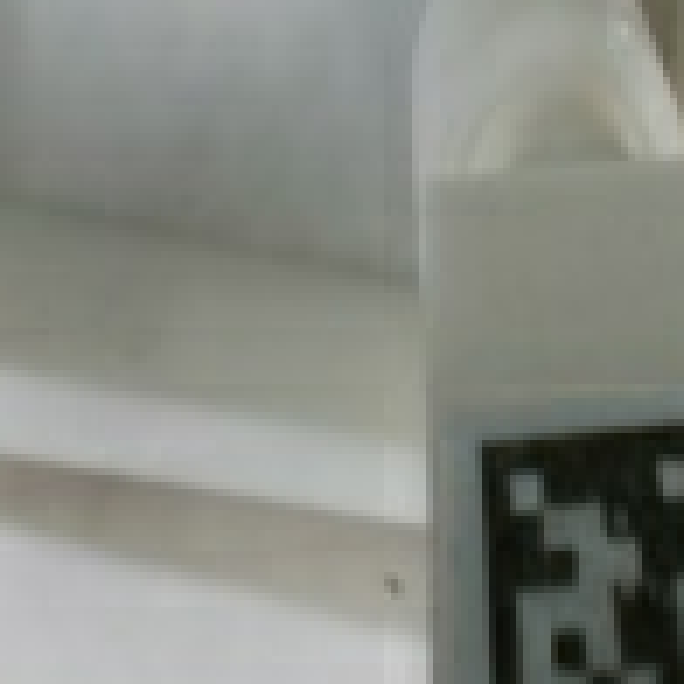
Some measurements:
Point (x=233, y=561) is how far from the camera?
143 mm.
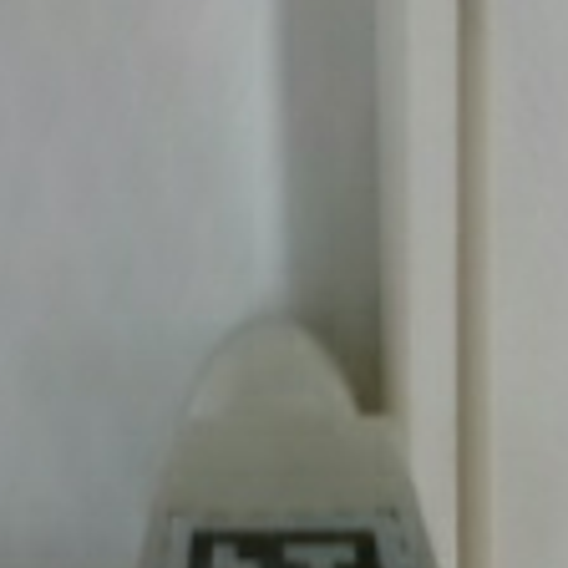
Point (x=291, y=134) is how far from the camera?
137 mm.
